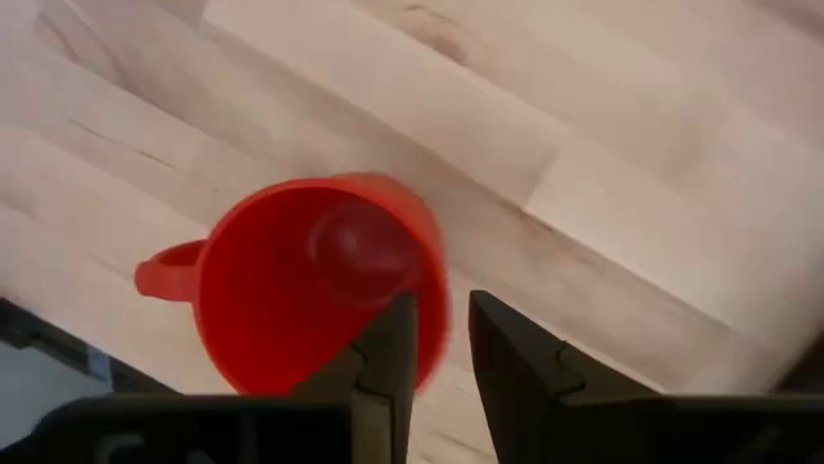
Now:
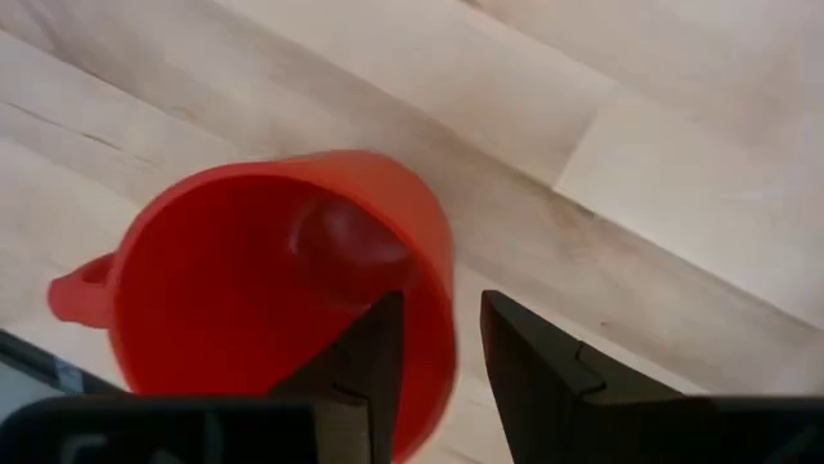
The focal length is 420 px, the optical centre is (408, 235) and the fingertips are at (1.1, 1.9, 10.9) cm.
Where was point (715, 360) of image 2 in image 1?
[653, 353]
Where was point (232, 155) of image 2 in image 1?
[260, 172]
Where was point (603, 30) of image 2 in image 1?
[560, 87]
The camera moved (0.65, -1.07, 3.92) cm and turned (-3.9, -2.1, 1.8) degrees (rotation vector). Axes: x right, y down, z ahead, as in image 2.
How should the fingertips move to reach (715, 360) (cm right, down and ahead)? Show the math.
In image 1: (653, 353)
Lens distortion: small
With the camera's turn undone = (653, 353) rotated by (3.9, 2.1, -1.8) degrees = (673, 317)
Disparity in y = 317 - 360 = -43 px
Pixels from centre = 317 - 235 = 82 px
Depth = (focal length * move down - pixels from centre * move ahead) / disparity = (420 * (-1.07) - 82 * 3.92) / (-43) = (-449.4 - 321.44) / (-43) = -770.84 / (-43) = 17.9 cm
Right of the camera: about 13.3 cm
Down from the camera: about 5.4 cm
From the fingertips = (right, down, depth) - fingertips = (13.3, 5.4, 17.9) - (1.1, 1.9, 10.9) = (12.2, 3.5, 7.0) cm
Between the fingers? no
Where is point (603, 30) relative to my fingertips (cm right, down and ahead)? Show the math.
In image 1: (560, 87)
Lens distortion: small
With the camera's turn undone = (560, 87) rotated by (3.9, 2.1, -1.8) degrees = (577, 46)
Disparity in x = 577 - 603 = -26 px
Pixels from centre = 577 - 408 = 169 px
Depth = (focal length * move right - pixels from centre * move ahead) / disparity = (420 * 0.65 - 169 * 3.92) / (-26) = (273 - 662.48) / (-26) = -389.48 / (-26) = 15.0 cm
Right of the camera = (x - centre x) * depth / focal length = (603 - 408) * 15.0 / 420 = 7.0 cm
Down from the camera = (y - centre y) * depth / focal length = (30 - 235) * 15.0 / 420 = -7.3 cm
From the fingertips = (right, down, depth) - fingertips = (7.0, -7.3, 15.0) - (1.1, 1.9, 10.9) = (5.9, -9.2, 4.1) cm
Between the fingers? no
